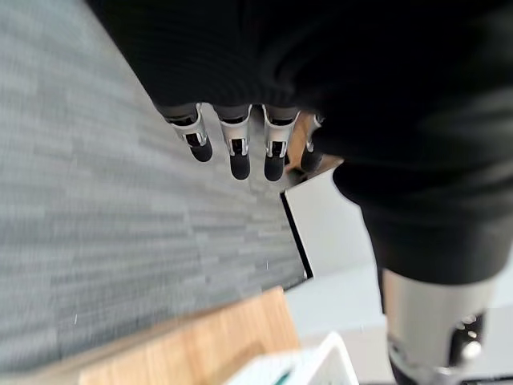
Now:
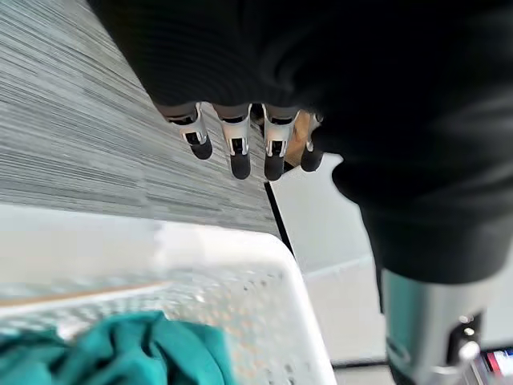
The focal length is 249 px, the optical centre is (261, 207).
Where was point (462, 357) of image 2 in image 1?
on the gripper
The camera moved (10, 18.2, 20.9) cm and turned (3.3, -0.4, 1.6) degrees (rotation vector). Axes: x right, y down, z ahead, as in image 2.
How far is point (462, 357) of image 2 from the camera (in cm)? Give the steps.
Same point in image 1: it moves with the camera, so can't triangulate
Depth ≈ 7.0 cm
